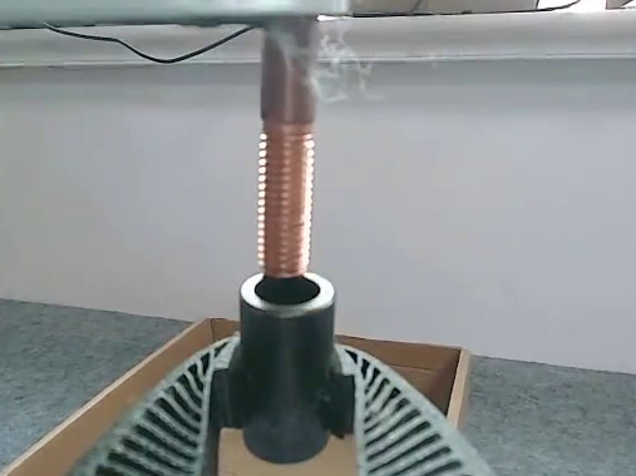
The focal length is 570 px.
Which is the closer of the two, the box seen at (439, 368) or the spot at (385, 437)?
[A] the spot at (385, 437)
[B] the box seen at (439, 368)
A
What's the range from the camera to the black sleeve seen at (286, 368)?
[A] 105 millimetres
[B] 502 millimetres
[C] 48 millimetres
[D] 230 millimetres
A
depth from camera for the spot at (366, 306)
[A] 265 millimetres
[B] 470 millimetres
B
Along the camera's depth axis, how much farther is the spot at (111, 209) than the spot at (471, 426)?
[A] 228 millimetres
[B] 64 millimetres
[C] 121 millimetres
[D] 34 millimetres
C
